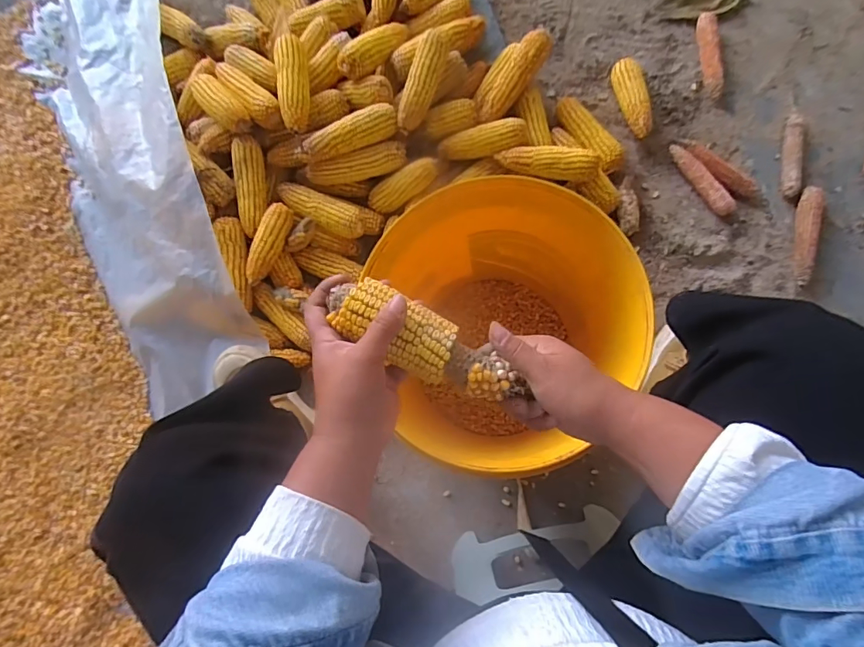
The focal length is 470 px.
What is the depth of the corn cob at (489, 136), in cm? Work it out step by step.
Edges: (438, 152), (527, 130)
Physical size ≈ 15.4 cm
Size in the image = √((527 − 438)² + (152 − 130)²) = 92 px
Depth = focal length × physical size / size in the image = 470 × 15.4 / 92 = 78.7 cm
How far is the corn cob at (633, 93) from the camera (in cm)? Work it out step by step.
Edges: (620, 58), (647, 136)
Physical size ≈ 14.5 cm
Size in the image = √((647 − 620)² + (136 − 58)²) = 83 px
Depth = focal length × physical size / size in the image = 470 × 14.5 / 83 = 82.1 cm
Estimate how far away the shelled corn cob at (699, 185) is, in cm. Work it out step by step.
Edges: (669, 146), (732, 214)
Physical size ≈ 15.9 cm
Size in the image = √((732 − 669)² + (214 − 146)²) = 93 px
Depth = focal length × physical size / size in the image = 470 × 15.9 / 93 = 80.4 cm
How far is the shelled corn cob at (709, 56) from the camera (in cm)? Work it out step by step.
Edges: (704, 12), (717, 100)
Physical size ≈ 15.6 cm
Size in the image = √((717 − 704)² + (100 − 12)²) = 89 px
Depth = focal length × physical size / size in the image = 470 × 15.6 / 89 = 82.4 cm
